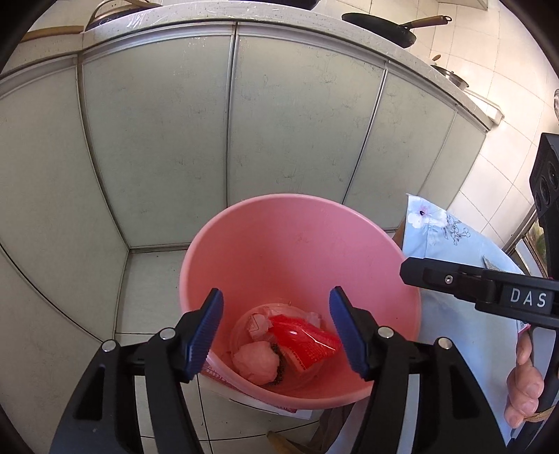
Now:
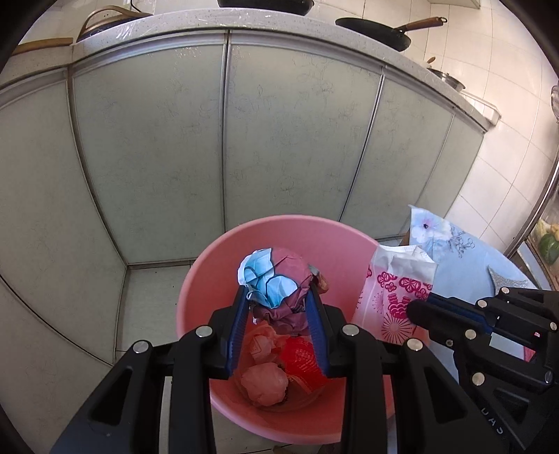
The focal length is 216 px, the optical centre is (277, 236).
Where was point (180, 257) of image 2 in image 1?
[182, 241]
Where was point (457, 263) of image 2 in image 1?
[451, 250]
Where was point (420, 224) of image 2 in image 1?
[416, 210]
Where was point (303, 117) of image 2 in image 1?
[307, 106]
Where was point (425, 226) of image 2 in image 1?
[421, 213]
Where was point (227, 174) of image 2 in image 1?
[231, 158]
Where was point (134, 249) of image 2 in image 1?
[137, 231]
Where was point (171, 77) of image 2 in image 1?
[179, 64]
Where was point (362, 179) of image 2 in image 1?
[363, 169]
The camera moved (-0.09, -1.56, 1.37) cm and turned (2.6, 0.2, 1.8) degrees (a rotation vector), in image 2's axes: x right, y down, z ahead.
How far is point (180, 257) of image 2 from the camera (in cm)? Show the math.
In image 1: (182, 241)
Lens distortion: too large to triangulate
Depth ≈ 68.1 cm
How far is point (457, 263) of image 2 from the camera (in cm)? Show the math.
In image 1: (451, 250)
Lens distortion: too large to triangulate
Depth ≈ 23.5 cm
